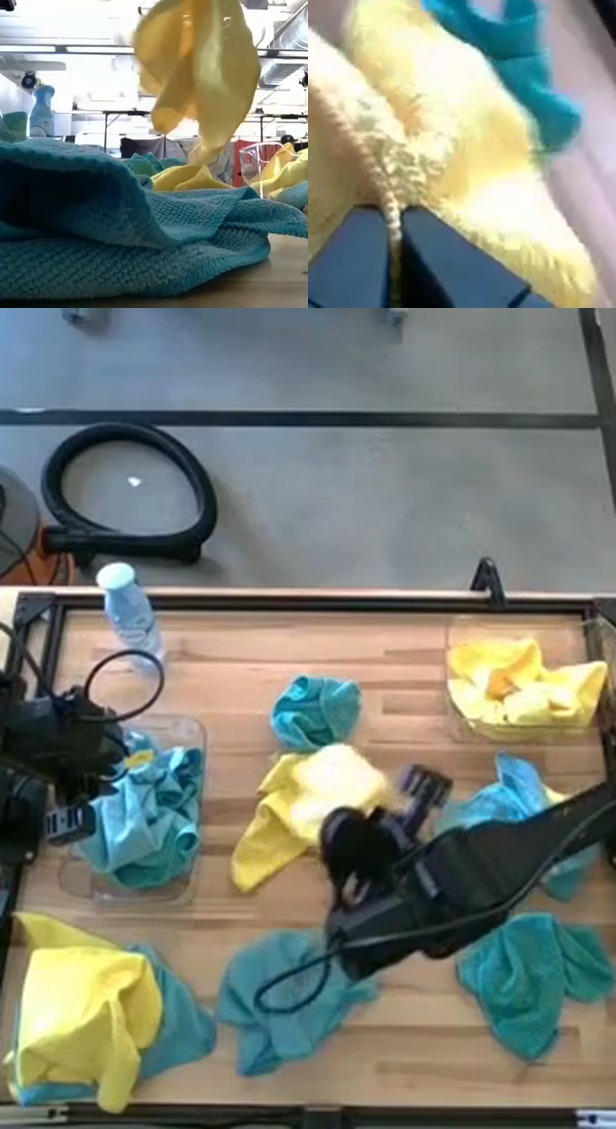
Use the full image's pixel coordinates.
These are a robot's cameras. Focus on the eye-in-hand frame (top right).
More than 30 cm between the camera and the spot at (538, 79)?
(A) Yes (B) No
A
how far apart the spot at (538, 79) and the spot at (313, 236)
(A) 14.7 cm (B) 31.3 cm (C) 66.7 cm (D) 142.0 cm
B
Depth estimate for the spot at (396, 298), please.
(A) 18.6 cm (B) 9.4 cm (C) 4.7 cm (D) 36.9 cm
B
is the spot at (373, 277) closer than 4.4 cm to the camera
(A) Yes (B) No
B
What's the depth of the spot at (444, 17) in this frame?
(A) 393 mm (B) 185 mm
A
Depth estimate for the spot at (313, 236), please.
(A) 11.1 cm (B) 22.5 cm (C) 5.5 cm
A
